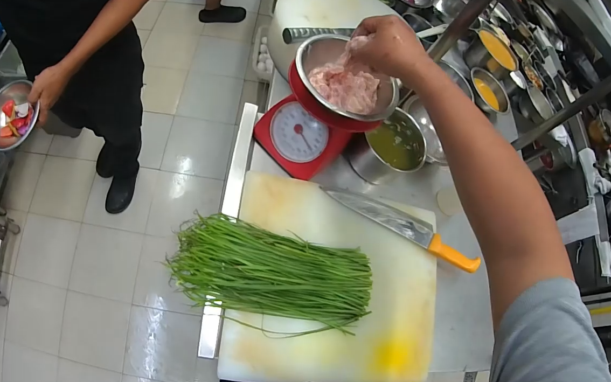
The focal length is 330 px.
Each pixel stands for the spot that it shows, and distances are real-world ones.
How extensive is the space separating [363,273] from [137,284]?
3.420 feet

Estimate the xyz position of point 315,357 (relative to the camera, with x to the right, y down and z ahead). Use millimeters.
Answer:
(22, 260, 476)

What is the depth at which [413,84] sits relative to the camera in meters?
0.360

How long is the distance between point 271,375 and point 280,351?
0.137 ft

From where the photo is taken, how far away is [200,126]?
151.3 cm

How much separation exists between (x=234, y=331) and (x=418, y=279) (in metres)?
0.343

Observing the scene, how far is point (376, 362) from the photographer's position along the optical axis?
501 millimetres

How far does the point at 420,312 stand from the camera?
55.9 cm

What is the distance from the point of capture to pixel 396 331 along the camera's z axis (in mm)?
530

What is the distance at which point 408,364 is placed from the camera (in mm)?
517

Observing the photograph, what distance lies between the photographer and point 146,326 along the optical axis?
112.7 cm

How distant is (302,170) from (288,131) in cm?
7.3

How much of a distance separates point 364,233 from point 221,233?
0.249 meters

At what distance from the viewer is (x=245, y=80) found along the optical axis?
5.394 feet

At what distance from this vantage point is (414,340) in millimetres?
536

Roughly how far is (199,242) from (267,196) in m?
0.140

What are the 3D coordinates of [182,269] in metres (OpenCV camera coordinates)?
(-0.188, 0.119, 0.473)

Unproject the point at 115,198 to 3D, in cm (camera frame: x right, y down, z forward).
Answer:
(-77.5, 1.4, 120.5)
